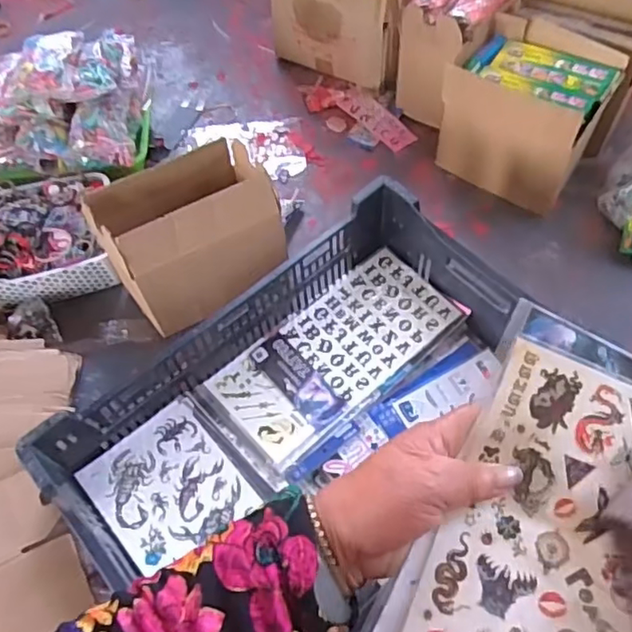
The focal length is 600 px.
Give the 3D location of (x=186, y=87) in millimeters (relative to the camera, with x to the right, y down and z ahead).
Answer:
(-281, -495, 1309)

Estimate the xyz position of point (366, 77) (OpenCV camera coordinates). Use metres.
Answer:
(0.104, -0.487, 1.237)

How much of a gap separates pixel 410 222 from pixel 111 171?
1.783ft

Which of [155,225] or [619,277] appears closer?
[155,225]

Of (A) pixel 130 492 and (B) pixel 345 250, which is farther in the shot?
(B) pixel 345 250

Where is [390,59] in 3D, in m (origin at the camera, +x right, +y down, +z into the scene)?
(0.145, -0.499, 1.177)

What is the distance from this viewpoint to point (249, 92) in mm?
1282

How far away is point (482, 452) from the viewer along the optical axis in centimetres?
33.9

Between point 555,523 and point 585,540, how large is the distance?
0.018 m

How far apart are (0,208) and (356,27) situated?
716mm

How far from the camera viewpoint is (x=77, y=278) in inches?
38.00

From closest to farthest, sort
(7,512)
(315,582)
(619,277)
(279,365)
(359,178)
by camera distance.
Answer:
(315,582) < (7,512) < (279,365) < (619,277) < (359,178)

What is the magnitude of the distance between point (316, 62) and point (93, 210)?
664 mm

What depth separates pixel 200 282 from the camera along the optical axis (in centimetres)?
89.3

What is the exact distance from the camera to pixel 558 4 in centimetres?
107.4

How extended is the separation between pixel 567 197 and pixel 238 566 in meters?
0.965

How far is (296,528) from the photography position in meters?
0.319

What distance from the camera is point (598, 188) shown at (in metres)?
1.071

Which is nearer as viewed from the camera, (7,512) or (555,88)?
(7,512)

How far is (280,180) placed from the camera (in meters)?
1.135

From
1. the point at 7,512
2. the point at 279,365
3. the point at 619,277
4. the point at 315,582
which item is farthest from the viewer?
the point at 619,277

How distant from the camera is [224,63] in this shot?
1349mm

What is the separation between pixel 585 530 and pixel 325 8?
3.541 ft
